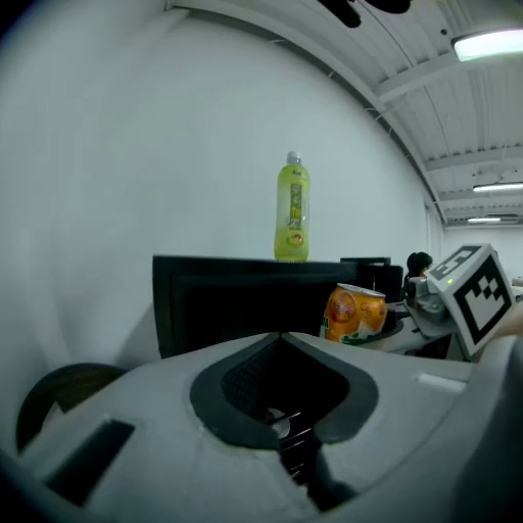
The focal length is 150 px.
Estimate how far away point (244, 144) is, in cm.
56.6
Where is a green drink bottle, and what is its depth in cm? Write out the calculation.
Pixel: (293, 210)
Edges: (276, 206), (307, 206)
Apparent size = 307 - 276 = 31 px
Real size ~ 5.4 cm
Depth = focal length * real size / apparent size = 150 * 5.4 / 31 = 26.1 cm
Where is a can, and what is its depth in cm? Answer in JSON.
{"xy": [357, 314], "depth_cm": 12.5}
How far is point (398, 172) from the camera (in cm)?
153.4
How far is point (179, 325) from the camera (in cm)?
15.1
